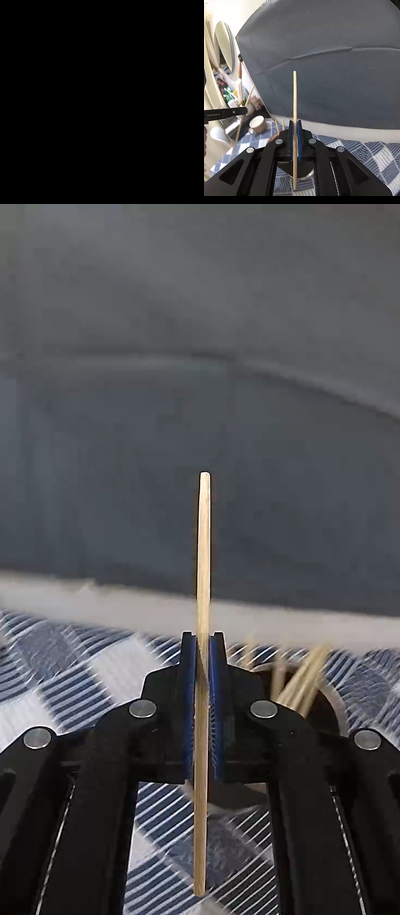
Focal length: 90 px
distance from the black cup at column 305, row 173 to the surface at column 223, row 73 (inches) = 51.1
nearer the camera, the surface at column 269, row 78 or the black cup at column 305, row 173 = black cup at column 305, row 173
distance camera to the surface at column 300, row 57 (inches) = 11.7
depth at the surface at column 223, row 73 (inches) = 32.7
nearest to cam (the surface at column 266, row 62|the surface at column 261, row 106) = surface at column 266, row 62
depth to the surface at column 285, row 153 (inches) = 2.7
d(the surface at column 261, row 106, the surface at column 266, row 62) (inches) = 14.4
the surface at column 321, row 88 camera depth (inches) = 12.8
